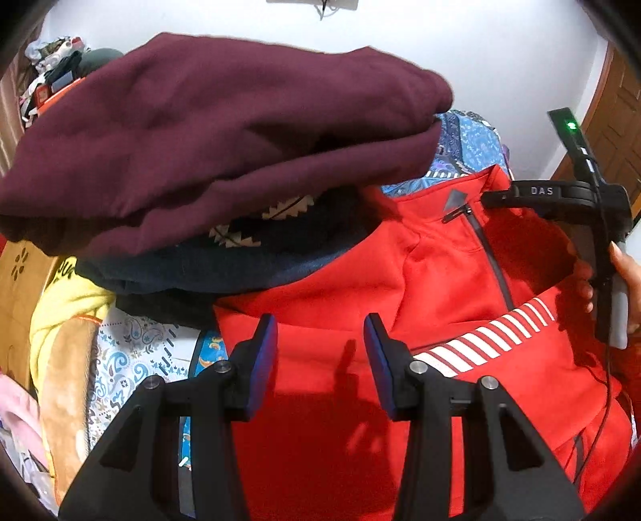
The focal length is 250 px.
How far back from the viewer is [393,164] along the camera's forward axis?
0.368 feet

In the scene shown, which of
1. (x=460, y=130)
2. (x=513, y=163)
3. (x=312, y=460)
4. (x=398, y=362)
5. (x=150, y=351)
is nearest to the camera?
(x=398, y=362)

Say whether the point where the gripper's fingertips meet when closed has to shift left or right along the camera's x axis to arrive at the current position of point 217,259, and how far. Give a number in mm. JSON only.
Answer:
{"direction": "left", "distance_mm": 62}

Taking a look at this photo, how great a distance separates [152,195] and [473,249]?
254 millimetres

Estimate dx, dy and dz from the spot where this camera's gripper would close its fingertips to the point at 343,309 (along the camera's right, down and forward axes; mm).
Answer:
(16, -2, 30)

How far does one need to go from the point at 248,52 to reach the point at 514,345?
0.846 ft

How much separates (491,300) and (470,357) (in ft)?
0.216

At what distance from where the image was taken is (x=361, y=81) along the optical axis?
3.43 inches

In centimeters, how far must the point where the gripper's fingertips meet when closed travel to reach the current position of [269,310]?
4.5

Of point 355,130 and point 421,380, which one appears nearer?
point 421,380

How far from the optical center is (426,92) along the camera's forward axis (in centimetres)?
10.2

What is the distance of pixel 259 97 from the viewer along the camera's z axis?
0.080 m

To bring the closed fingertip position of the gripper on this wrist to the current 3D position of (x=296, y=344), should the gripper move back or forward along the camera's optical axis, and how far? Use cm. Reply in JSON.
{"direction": "forward", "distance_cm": 2.7}

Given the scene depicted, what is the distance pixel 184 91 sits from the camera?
0.078 m

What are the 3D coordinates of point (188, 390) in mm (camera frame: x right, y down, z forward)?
(-45, 45, 66)

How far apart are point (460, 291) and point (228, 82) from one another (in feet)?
0.701

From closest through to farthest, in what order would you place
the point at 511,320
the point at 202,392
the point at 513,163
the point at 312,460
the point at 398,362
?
the point at 202,392
the point at 398,362
the point at 312,460
the point at 511,320
the point at 513,163

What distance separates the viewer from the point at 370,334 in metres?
0.107

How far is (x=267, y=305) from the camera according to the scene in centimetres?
15.9

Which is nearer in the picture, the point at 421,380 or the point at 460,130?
the point at 421,380

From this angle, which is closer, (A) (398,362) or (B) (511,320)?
(A) (398,362)

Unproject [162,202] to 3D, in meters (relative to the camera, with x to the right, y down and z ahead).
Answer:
(-0.068, -0.024, 0.088)

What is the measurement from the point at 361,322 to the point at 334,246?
0.177ft

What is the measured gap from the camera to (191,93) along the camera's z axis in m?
0.078

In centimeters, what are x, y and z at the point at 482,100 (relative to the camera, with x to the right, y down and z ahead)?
(95.5, -93.8, 99.1)

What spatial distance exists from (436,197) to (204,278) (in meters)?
0.241

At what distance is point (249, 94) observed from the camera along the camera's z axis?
0.080 m
